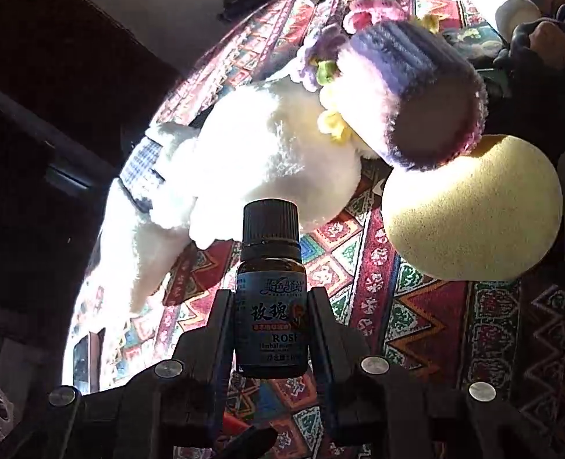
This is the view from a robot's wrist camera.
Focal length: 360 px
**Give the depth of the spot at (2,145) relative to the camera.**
1.540 m

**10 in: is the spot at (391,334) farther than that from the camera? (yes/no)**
No

